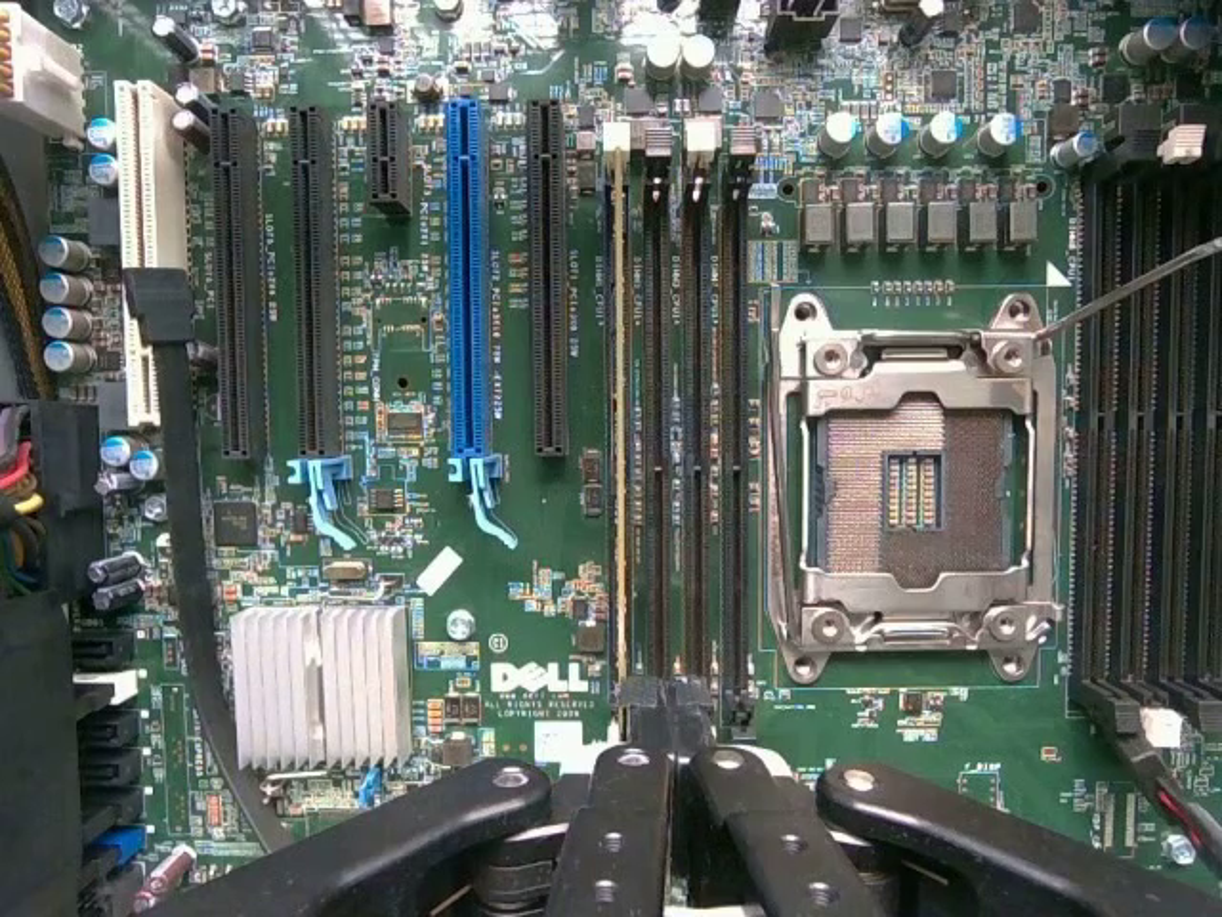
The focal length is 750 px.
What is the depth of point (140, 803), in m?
0.209
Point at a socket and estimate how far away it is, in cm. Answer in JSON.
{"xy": [915, 488], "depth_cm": 20.0}
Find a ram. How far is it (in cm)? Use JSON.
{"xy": [619, 383], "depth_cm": 19.7}
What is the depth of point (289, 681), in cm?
19.7
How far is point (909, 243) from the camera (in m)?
0.192
